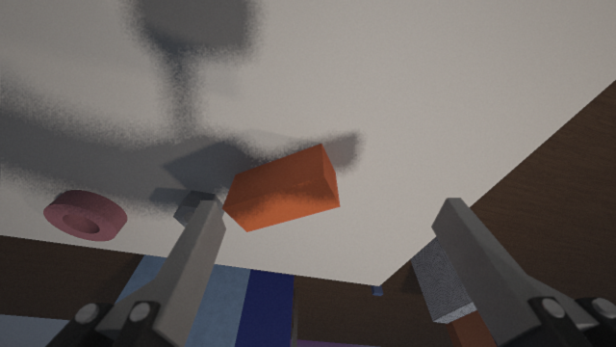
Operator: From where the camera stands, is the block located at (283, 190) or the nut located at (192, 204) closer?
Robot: the block
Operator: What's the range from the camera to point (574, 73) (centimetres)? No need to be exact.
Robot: 14 cm
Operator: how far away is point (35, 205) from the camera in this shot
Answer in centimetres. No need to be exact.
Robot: 23 cm
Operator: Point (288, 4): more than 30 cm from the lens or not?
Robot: no
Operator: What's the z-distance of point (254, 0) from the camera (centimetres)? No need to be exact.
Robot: 12 cm
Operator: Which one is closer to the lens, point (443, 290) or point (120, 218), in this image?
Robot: point (120, 218)
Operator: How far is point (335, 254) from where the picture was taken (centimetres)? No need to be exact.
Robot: 29 cm
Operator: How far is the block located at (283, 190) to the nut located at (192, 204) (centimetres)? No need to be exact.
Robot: 10 cm
